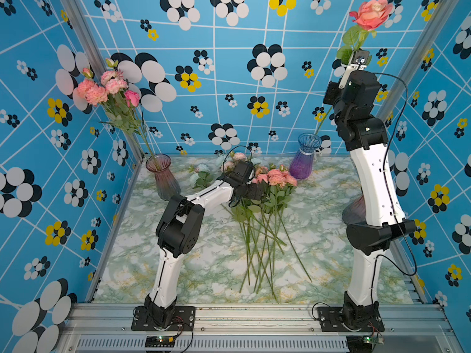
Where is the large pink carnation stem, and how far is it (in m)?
(91, 93), 0.745 m
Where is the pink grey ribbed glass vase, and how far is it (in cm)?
(168, 189), 99.2 cm
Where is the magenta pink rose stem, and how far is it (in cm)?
(132, 97), 79.8 cm
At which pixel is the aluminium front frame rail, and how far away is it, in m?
(101, 328), 0.746 m
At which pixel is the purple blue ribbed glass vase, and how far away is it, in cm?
(301, 164), 119.1 cm
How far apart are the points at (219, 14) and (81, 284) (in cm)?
108.7
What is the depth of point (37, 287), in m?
0.645
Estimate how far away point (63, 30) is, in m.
0.723
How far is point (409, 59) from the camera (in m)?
0.865
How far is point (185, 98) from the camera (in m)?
1.011
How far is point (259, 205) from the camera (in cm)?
97.4
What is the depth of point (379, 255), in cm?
57.2
